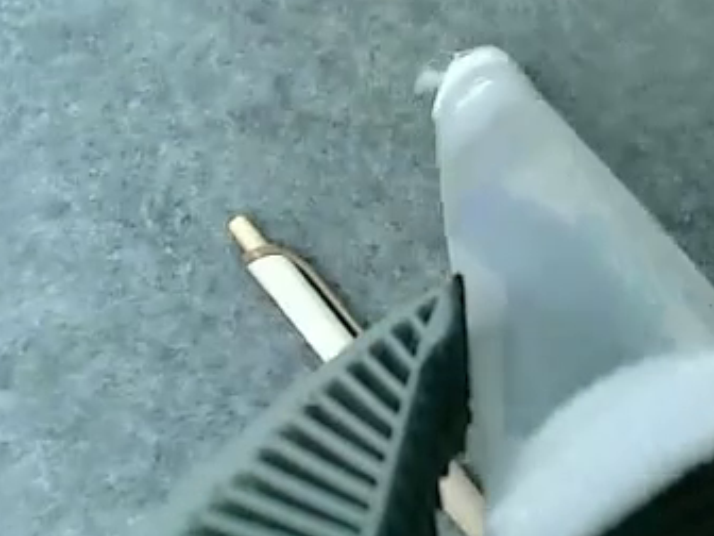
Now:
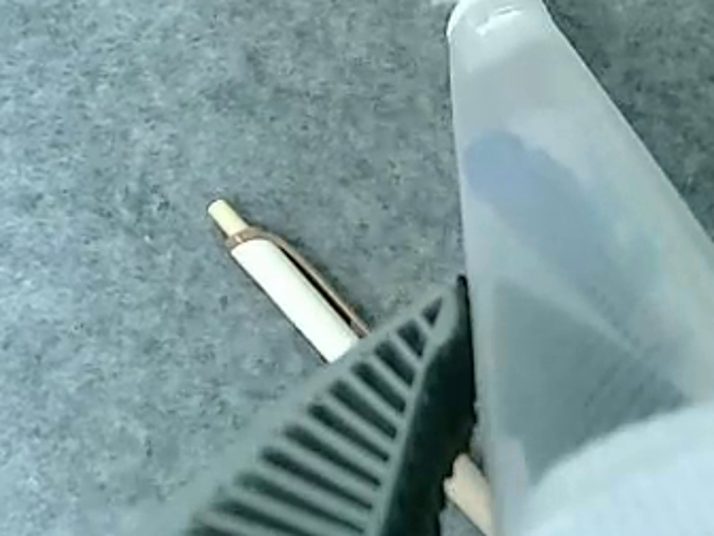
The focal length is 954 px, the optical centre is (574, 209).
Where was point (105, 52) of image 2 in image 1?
[139, 70]
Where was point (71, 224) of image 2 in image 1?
[96, 233]
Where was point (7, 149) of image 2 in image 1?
[40, 159]
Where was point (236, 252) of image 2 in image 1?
[253, 266]
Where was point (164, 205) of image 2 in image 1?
[187, 218]
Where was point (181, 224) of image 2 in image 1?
[202, 238]
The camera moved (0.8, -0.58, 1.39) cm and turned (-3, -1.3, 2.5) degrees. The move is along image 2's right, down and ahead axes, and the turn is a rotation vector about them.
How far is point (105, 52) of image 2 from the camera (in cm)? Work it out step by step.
In image 1: (139, 70)
Lens distortion: small
Corrected for the turn = (139, 70) rotated by (3, 1.3, -2.5) degrees = (155, 39)
Parallax in x = 155 − 105 = 50 px
Pixels from centre = 155 − 574 = -419 px
Depth = (focal length × move right − pixels from centre × move ahead) / parallax = (954 × 0.8 − (-419) × 1.39) / 50 = (763.2 − (-582.41)) / 50 = 1345.61 / 50 = 26.9 cm
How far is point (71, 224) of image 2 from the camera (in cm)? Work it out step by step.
In image 1: (96, 233)
Lens distortion: small
Corrected for the turn = (96, 233) rotated by (3, 1.3, -2.5) degrees = (123, 203)
Parallax in x = 123 − 71 = 52 px
Pixels from centre = 123 − 574 = -451 px
Depth = (focal length × move right − pixels from centre × move ahead) / parallax = (954 × 0.8 − (-451) × 1.39) / 52 = (763.2 − (-626.89)) / 52 = 1390.09 / 52 = 26.7 cm
